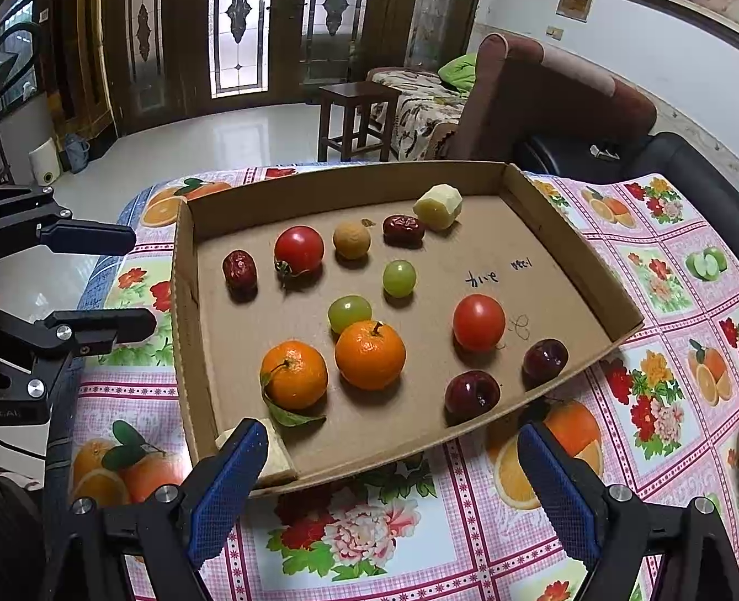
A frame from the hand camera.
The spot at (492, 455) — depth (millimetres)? 166 mm.
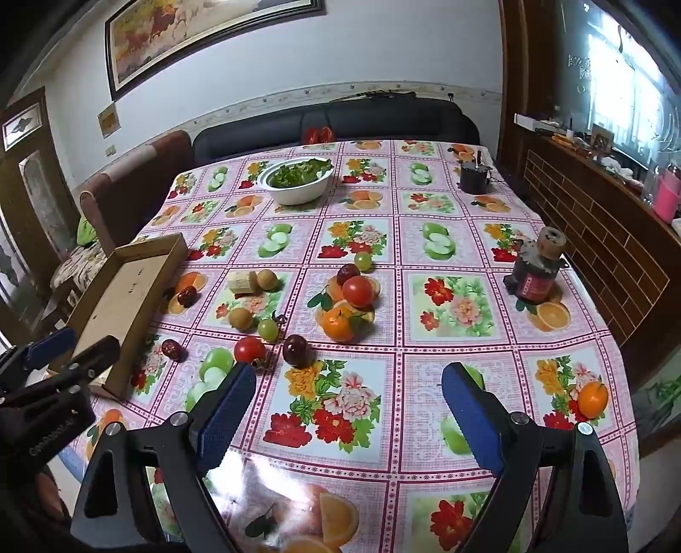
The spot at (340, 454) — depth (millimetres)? 177 mm.
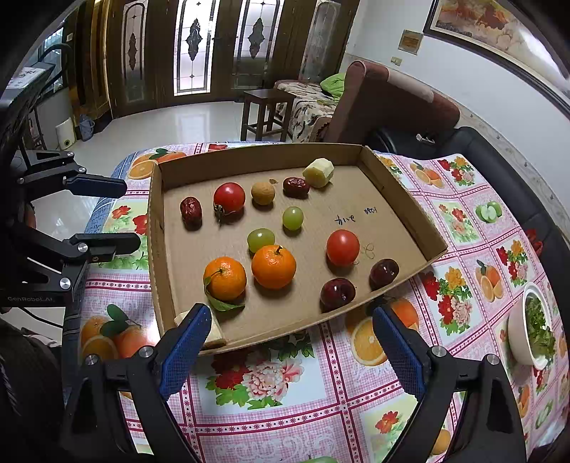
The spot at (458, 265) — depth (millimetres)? 252 mm.
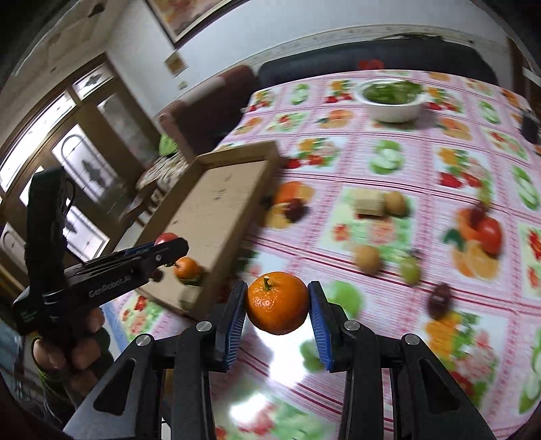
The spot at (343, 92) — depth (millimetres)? 400 mm.
